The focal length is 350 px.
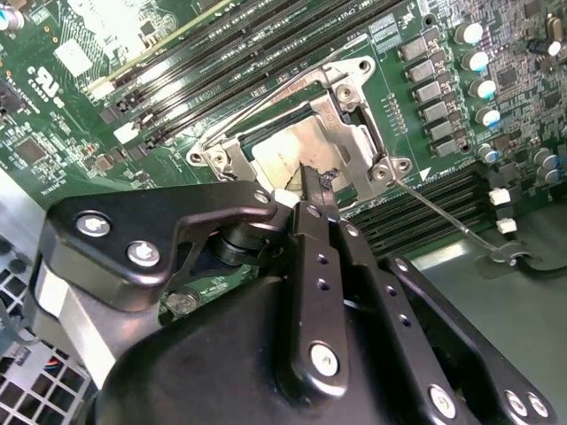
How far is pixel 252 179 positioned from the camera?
0.596 feet

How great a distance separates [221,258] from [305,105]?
9.2 cm

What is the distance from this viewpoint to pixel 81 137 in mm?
177

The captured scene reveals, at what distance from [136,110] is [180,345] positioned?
0.434 feet

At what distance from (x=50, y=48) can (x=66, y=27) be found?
1.3cm

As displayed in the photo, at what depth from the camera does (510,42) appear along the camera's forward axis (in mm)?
155

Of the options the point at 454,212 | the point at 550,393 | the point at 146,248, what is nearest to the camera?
the point at 146,248

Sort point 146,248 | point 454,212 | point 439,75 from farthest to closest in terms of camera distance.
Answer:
1. point 454,212
2. point 439,75
3. point 146,248

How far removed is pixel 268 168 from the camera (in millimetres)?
178

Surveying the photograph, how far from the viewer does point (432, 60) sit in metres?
0.158

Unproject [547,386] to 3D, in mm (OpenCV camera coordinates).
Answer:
(106, 70, 139)

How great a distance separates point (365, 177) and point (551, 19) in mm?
103

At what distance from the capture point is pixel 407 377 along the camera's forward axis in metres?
0.068

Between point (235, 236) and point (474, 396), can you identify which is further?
point (235, 236)

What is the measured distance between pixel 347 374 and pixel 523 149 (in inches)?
6.89

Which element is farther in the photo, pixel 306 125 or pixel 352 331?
pixel 306 125

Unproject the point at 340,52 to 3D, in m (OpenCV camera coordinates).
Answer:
(0.026, -0.071, 0.156)

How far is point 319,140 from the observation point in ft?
0.554

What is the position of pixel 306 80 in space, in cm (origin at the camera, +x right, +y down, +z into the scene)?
(1.1, -6.0, 16.2)

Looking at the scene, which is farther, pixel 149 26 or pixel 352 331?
pixel 149 26

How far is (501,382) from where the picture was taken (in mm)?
83

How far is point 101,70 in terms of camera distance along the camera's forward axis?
161 millimetres

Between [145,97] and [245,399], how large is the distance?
146 mm
